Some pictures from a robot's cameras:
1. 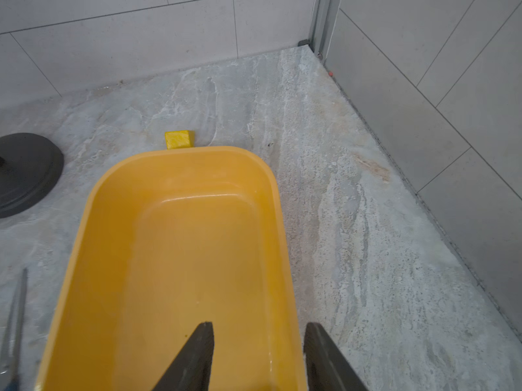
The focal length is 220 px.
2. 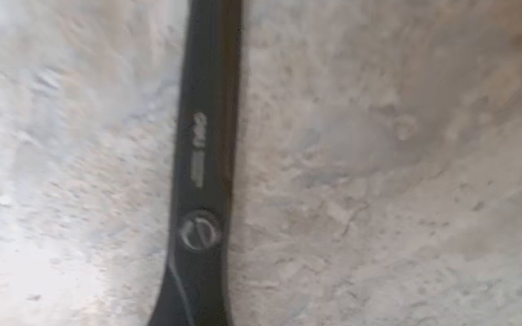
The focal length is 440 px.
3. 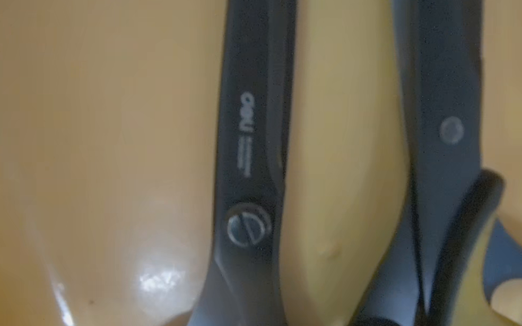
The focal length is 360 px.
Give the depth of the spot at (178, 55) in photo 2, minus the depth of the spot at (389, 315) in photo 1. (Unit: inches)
-3.9 inches
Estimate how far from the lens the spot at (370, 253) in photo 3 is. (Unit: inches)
3.5 inches
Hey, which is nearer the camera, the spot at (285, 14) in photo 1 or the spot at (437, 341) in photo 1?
The spot at (437, 341) in photo 1
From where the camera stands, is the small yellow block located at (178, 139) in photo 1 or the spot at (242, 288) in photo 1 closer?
The spot at (242, 288) in photo 1
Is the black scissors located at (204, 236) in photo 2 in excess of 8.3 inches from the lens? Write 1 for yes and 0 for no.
0
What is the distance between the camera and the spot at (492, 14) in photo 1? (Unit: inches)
7.8 inches
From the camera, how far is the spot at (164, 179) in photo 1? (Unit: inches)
9.7 inches
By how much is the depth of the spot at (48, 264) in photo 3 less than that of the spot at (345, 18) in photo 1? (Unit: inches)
10.7 inches
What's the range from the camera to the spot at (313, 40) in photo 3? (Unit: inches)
3.0 inches
